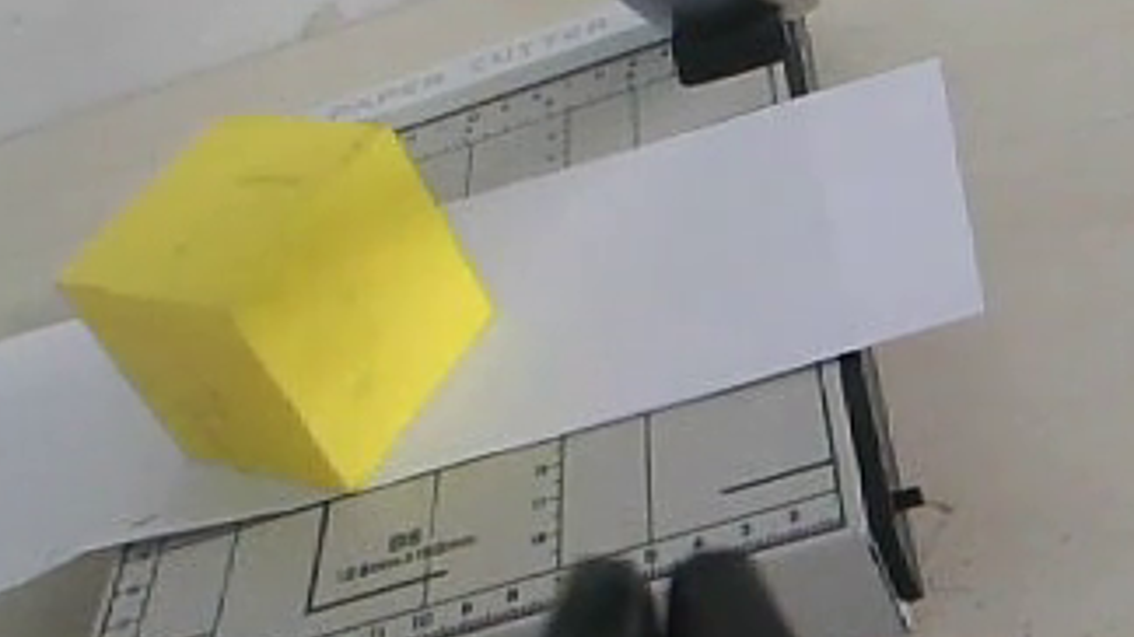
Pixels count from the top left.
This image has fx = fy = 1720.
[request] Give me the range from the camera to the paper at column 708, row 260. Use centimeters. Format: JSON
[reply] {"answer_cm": 40.7}
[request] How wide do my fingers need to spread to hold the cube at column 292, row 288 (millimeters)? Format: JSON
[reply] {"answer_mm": 86}
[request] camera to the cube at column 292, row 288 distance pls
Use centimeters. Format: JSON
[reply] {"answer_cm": 36.4}
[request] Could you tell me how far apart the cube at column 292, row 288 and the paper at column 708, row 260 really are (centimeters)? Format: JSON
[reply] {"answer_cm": 9.9}
